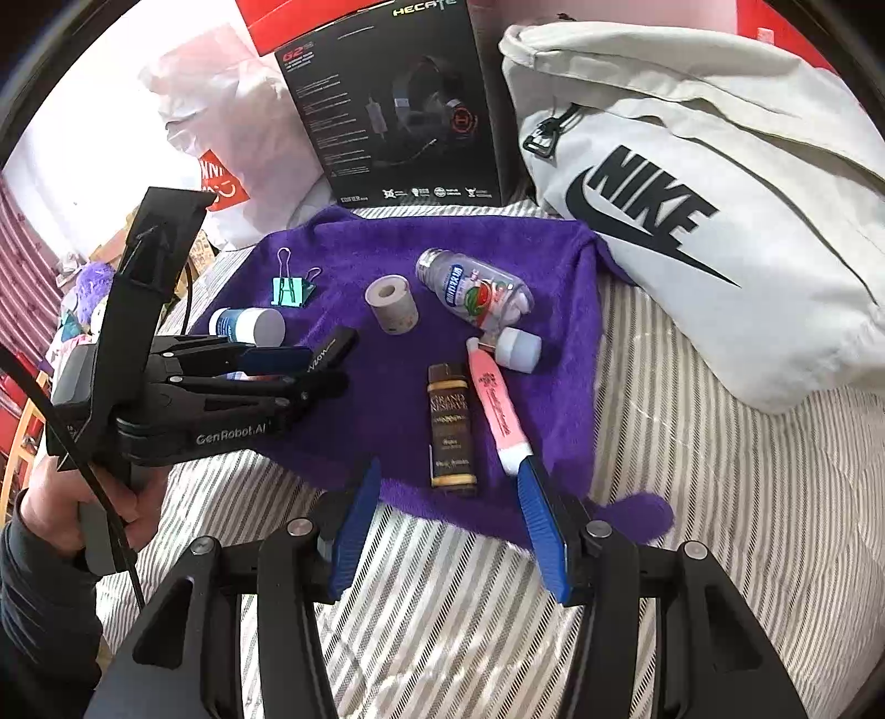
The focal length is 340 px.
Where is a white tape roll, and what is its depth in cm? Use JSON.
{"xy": [388, 295], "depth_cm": 22.1}
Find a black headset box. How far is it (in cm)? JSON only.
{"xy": [397, 88], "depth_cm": 22.4}
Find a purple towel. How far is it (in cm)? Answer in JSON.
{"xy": [382, 418], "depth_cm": 20.0}
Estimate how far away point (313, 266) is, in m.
0.306
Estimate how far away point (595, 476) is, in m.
0.160
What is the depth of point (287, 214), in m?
0.355
